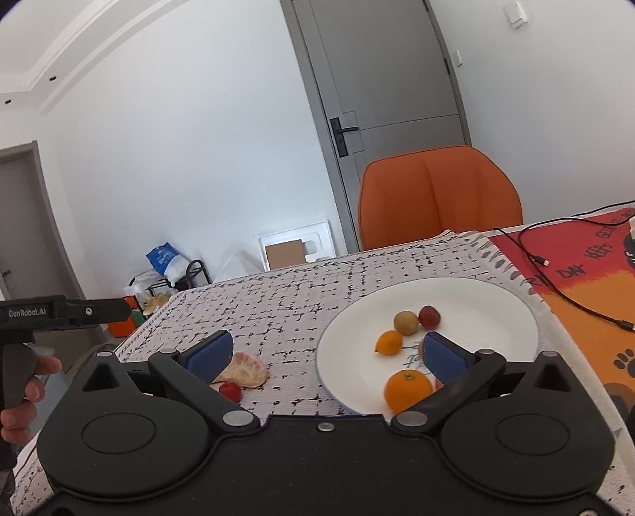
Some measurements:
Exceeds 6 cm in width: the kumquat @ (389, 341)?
No.
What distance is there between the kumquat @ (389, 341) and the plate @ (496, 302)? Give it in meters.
0.120 m.
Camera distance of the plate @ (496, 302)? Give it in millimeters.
267 mm.
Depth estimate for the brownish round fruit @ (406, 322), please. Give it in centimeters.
29.6 cm.
